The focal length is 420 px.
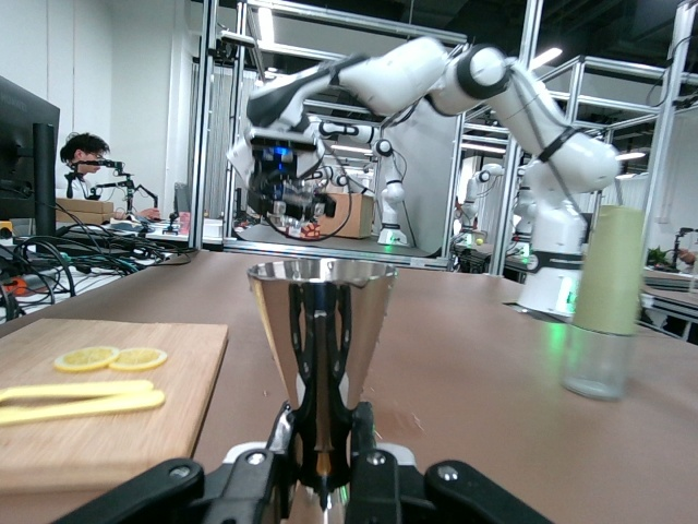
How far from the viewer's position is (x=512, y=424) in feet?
1.39

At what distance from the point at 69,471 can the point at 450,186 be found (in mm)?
2208

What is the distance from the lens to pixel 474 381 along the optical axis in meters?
0.53

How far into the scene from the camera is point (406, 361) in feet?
1.91

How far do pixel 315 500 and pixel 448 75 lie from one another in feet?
2.51

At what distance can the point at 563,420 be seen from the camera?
44.2 cm

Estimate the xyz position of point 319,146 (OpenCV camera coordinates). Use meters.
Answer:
(-0.050, -0.177, 0.624)

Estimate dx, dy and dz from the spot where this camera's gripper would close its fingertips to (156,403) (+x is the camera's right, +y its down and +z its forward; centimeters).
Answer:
(-15.3, 5.1, 18.5)

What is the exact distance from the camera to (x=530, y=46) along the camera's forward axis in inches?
61.06

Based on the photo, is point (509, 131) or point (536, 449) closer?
point (536, 449)

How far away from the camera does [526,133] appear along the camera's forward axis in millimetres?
798

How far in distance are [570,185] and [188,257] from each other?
3.666 feet

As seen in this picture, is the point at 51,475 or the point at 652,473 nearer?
the point at 51,475

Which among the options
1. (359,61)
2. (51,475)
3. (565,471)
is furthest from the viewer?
(359,61)

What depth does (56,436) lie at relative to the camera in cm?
29.5

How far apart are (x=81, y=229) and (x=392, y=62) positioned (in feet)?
3.51

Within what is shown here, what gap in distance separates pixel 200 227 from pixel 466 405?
1326mm

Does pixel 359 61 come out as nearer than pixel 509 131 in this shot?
Yes

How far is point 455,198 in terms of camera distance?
2289 millimetres

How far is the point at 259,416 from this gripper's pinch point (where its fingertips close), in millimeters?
248

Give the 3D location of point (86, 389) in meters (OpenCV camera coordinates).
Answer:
(-0.223, 0.103, 0.351)

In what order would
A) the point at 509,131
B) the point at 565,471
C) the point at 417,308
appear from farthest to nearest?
the point at 417,308
the point at 509,131
the point at 565,471

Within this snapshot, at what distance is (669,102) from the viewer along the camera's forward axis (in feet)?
5.44

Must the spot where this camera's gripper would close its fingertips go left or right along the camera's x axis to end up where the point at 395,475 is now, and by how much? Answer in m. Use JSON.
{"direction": "right", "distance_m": 0.022}

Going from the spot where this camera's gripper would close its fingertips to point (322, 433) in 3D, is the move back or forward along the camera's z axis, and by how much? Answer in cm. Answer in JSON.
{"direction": "back", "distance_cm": 4.2}

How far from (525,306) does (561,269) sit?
0.12 meters

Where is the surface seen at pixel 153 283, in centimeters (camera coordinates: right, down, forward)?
(-43.6, 3.6, 91.9)
